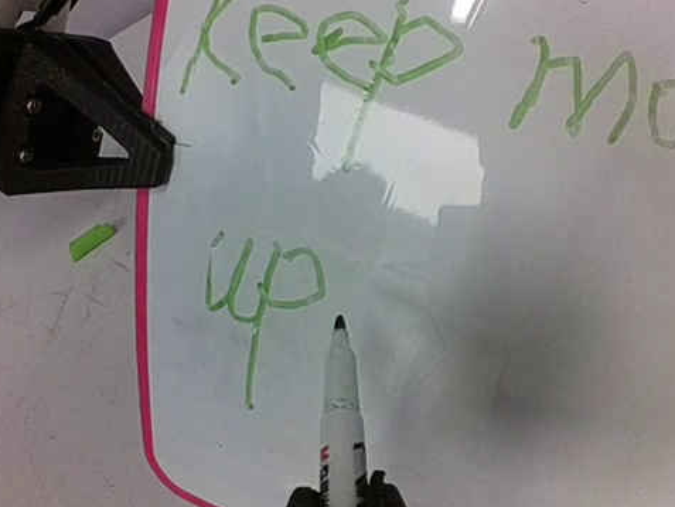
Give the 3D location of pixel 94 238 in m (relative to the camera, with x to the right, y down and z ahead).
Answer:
(-0.200, -0.013, 0.366)

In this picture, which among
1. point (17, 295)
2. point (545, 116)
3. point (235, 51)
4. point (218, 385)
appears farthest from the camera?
point (17, 295)

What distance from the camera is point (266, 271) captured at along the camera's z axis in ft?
0.563

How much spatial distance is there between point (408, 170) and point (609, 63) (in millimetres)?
69

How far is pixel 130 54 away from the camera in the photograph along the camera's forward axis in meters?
0.564

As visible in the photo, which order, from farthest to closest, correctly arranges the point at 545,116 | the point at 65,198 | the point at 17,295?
the point at 65,198
the point at 17,295
the point at 545,116

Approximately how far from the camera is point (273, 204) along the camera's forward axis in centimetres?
16.3

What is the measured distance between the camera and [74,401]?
0.287 meters

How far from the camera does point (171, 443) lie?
217 mm

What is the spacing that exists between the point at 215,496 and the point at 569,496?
164mm

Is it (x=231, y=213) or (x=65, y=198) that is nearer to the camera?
(x=231, y=213)

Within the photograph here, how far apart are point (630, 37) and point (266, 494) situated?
228mm

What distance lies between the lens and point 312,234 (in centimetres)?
16.2

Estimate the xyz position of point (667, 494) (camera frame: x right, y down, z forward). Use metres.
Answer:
(0.126, 0.092, 0.141)

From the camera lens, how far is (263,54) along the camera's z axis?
5.91 inches

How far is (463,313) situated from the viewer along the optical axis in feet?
0.496

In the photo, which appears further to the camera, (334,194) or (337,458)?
(334,194)

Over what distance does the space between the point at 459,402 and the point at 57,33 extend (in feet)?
0.744

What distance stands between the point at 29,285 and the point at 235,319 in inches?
10.81

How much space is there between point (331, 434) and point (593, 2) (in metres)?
0.134

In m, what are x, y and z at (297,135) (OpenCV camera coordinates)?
(-0.013, -0.038, 0.154)

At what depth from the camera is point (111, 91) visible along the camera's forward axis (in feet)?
0.550
